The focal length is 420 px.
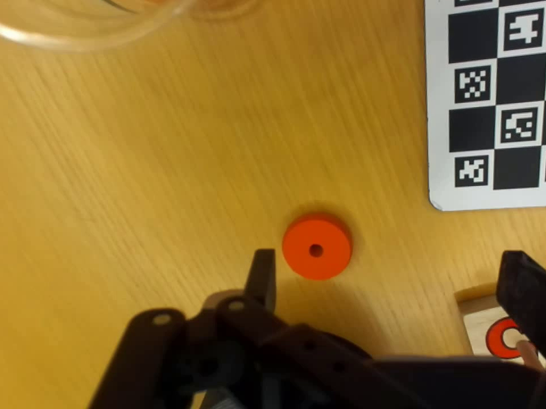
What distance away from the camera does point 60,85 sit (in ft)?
0.73

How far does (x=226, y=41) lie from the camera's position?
20.0 centimetres

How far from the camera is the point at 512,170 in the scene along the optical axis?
18.7cm

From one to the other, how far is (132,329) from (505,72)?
0.18m

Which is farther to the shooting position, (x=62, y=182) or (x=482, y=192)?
(x=62, y=182)

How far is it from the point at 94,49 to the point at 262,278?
153 millimetres

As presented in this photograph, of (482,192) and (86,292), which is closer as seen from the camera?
(482,192)

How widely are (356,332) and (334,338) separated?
0.01m

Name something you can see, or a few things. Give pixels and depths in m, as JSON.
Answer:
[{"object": "orange disc", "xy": [316, 247], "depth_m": 0.220}]

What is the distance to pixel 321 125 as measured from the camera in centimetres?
20.4

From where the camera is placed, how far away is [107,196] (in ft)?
0.79

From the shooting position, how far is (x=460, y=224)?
0.682ft

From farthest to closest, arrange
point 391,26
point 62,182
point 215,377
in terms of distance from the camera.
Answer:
point 62,182 → point 391,26 → point 215,377

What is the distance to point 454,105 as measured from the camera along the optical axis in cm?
18.4

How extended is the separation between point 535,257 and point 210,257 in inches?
6.89

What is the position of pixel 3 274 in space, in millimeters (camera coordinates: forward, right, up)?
(271, -164, -43)

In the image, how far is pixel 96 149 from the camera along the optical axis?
231 mm

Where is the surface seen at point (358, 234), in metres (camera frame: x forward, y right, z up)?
(0.219, 0.045, -0.016)
